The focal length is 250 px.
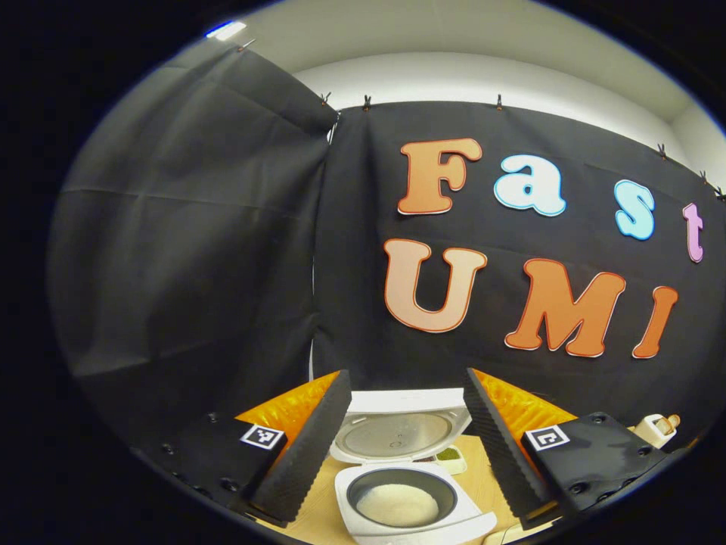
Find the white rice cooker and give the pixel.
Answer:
[414, 523]

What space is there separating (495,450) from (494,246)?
638 mm

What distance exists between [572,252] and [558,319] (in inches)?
8.81

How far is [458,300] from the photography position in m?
0.64

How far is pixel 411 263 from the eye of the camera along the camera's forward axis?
27.86 inches

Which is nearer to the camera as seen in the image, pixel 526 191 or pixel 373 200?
pixel 526 191

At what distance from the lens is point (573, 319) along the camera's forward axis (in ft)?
1.55

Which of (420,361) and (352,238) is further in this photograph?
(352,238)

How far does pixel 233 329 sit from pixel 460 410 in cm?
58.9

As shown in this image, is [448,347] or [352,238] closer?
[448,347]

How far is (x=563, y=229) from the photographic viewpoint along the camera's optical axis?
1.621 ft

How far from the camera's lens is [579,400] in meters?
0.43

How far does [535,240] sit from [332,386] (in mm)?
664

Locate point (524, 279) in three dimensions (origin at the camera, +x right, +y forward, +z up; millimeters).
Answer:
(438, 554, -22)

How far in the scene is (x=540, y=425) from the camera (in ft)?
0.20

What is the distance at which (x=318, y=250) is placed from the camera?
0.85 metres

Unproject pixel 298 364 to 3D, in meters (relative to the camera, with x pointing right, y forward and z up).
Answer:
(-0.253, 0.818, -0.379)

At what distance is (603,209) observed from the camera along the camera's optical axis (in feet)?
1.37
